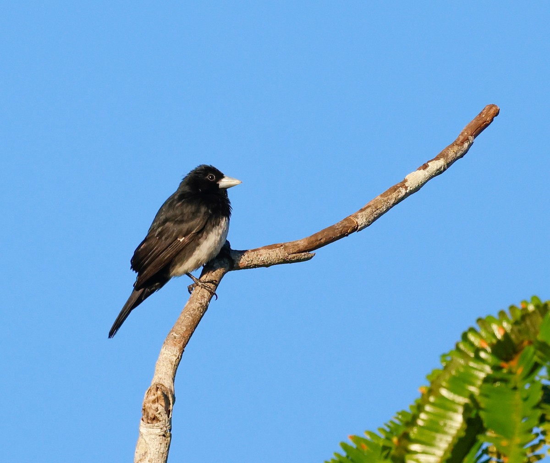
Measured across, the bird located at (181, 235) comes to 49 mm.
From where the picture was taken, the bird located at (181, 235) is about 657 mm away.
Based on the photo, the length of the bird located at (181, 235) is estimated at 137 mm.
